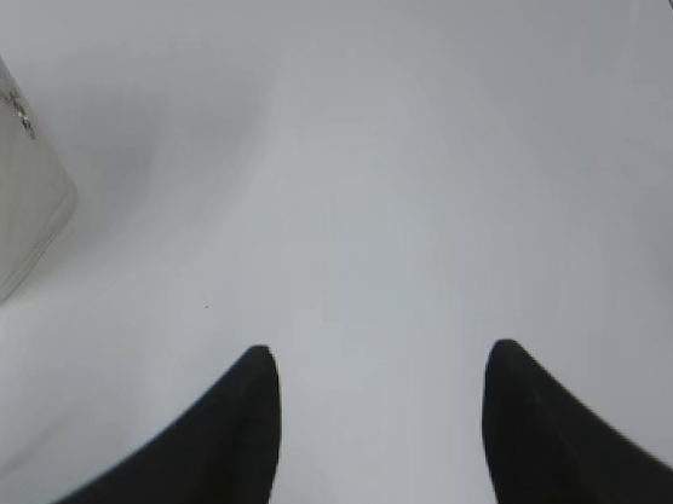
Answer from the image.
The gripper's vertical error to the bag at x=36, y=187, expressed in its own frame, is 1.6 in down.
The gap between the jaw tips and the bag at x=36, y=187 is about 14.2 in.
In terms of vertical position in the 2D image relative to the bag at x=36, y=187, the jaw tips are further down.
